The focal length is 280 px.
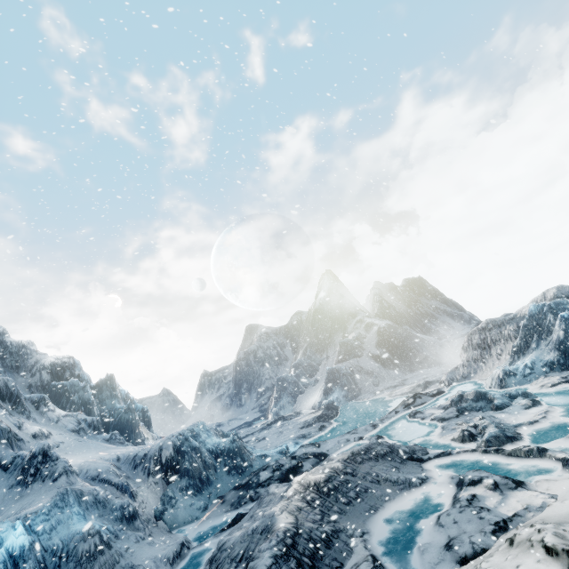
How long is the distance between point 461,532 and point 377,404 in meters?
29.8

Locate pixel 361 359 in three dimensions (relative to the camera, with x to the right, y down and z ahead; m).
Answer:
(15.20, 14.85, 56.22)

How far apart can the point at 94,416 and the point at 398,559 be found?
117 feet

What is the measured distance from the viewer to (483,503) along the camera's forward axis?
31.9ft

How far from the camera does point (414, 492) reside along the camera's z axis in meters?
12.3

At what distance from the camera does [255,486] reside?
61.9 ft

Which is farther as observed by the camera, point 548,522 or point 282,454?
point 282,454

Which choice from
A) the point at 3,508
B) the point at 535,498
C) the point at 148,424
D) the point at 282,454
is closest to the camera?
the point at 535,498

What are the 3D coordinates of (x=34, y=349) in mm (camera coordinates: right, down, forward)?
(-33428, 8728, 38000)

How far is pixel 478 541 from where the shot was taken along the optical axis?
799cm

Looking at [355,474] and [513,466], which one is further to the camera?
[355,474]

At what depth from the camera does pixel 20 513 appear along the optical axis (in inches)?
587

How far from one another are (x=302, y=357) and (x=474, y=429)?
55086 mm

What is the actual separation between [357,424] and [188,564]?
2045 cm

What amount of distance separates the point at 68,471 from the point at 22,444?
27.0 feet

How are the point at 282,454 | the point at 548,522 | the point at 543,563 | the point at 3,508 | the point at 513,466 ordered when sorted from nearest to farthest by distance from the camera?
the point at 543,563, the point at 548,522, the point at 513,466, the point at 3,508, the point at 282,454

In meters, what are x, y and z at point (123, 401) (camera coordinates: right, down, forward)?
(-22.05, 15.98, 38.88)

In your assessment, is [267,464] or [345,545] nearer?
[345,545]

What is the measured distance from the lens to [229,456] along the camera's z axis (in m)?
23.4

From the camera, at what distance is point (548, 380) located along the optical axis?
20422mm

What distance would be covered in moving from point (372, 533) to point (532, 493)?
5563mm

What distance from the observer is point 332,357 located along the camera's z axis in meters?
66.8

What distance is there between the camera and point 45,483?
677 inches
